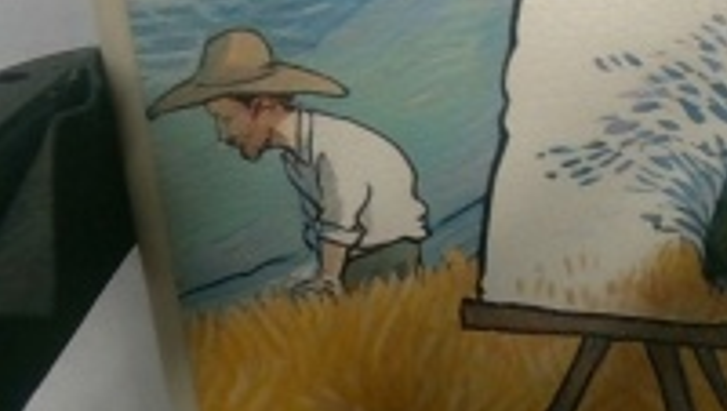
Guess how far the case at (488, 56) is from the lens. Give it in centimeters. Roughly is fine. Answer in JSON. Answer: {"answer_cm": 8}
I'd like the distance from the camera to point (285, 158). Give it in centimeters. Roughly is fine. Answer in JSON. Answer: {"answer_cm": 9}
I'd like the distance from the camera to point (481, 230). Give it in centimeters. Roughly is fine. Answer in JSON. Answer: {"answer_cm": 9}
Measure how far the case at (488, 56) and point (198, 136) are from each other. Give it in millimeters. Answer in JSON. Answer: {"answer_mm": 33}
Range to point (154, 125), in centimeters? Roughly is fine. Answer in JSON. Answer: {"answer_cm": 9}
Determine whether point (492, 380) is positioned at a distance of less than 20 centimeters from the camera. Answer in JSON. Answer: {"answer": true}
